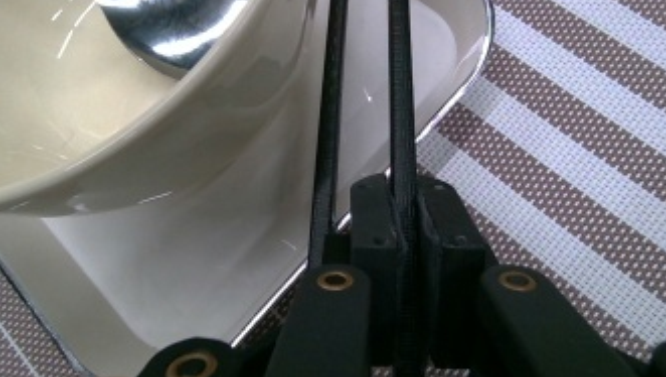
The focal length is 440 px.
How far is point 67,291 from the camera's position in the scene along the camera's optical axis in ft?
0.464

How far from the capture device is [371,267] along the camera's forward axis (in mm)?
74

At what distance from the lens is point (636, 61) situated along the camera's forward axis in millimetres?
123

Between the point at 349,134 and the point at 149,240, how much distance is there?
0.071m

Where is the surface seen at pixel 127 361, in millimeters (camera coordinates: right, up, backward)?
(-60, -51, -131)

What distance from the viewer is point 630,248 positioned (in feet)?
0.365

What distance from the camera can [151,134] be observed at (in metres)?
0.073

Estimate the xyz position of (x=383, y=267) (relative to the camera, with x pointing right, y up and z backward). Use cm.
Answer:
(0.9, -1.3, -7.4)

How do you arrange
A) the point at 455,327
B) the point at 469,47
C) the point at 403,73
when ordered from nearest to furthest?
the point at 455,327, the point at 403,73, the point at 469,47

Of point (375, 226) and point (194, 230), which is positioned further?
point (194, 230)

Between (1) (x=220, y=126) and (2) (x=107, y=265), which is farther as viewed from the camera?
(2) (x=107, y=265)

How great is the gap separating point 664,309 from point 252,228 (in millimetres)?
114

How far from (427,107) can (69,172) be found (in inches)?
3.72

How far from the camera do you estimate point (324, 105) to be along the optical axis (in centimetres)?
9.7

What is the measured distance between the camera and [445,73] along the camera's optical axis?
0.435 ft

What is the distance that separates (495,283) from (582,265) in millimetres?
61

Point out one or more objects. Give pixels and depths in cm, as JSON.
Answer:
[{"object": "spoon", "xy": [159, 15], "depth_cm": 12.0}, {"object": "chopsticks", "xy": [399, 67], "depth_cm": 10.6}, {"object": "cream bowl", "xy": [133, 136], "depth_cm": 7.0}, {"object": "small white tray", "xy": [425, 57], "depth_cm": 13.5}]

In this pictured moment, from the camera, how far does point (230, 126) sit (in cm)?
9.3
